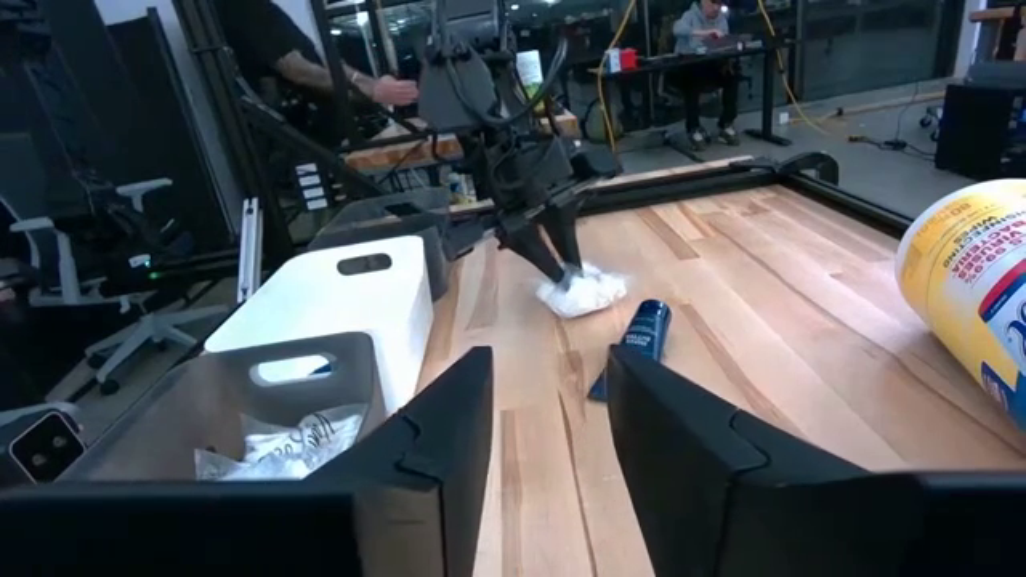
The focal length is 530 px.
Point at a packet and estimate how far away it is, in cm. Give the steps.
Pixel: (581, 289)
Edge pixels: (575, 273), (592, 311)
Apparent size = √((592 − 575)² + (311 − 273)²) = 42 px
Real size ≈ 3.9 cm
Depth = focal length × real size ÷ apparent size = 530 × 3.9 ÷ 42 = 49.2 cm
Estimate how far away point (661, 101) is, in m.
3.990
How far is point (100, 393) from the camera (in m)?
2.440
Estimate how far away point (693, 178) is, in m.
0.782
